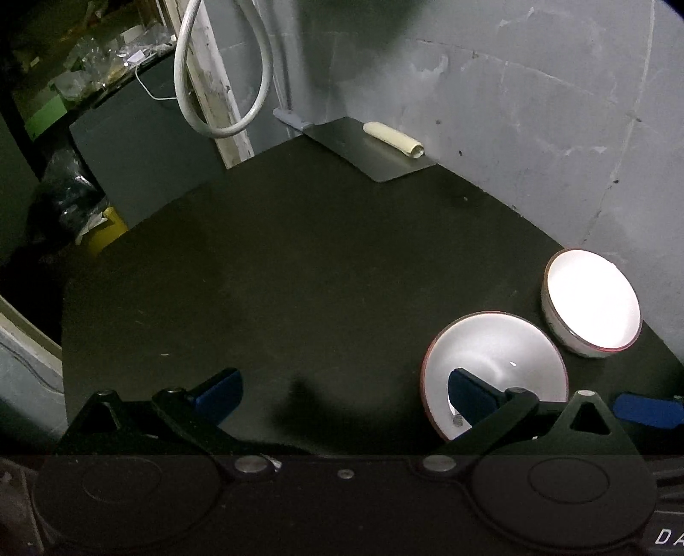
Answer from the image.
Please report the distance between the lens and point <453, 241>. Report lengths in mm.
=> 266
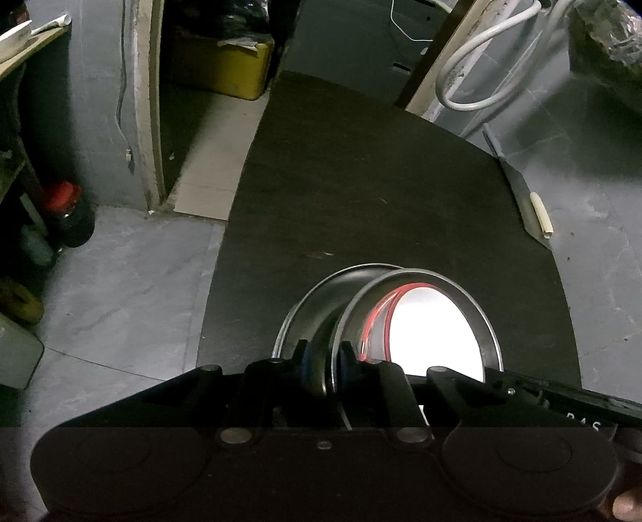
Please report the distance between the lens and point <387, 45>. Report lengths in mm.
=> 776
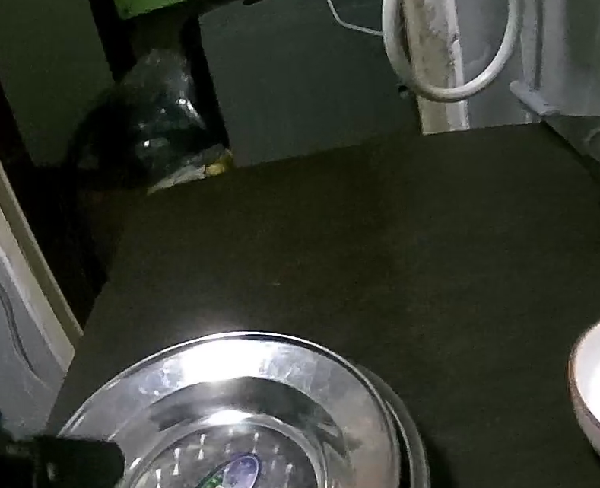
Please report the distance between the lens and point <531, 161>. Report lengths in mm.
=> 464
